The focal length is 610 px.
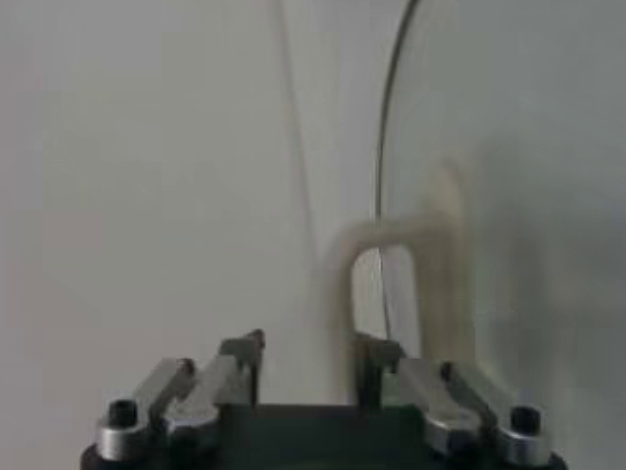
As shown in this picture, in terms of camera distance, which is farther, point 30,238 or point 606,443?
point 30,238

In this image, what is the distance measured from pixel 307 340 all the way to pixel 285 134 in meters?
0.193

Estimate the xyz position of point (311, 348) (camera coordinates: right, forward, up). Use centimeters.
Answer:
(-0.3, 57.7, -10.4)

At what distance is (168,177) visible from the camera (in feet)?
1.797

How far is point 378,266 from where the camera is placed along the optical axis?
397 mm

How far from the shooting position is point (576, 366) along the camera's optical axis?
21.5cm

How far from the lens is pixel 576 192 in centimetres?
19.8

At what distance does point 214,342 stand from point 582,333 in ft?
1.311

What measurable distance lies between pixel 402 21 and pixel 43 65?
14.52 inches

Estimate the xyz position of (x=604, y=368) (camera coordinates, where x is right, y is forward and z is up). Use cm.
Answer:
(9.2, 20.1, -4.2)

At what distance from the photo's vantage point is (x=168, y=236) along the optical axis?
21.62 inches

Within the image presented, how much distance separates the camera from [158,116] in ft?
1.787

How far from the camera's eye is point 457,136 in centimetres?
26.6

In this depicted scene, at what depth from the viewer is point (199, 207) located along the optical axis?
0.554m

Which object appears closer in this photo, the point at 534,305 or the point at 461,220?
the point at 534,305

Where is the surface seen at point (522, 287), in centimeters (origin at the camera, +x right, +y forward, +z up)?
(7.9, 23.8, -1.9)

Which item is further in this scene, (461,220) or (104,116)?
(104,116)

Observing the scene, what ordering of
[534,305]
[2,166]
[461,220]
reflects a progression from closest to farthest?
[534,305]
[461,220]
[2,166]

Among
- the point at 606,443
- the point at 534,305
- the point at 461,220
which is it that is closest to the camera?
the point at 606,443

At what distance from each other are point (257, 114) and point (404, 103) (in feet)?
0.888

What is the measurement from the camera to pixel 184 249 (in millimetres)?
552

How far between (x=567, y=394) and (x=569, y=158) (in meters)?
0.084

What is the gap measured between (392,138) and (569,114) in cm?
14.8
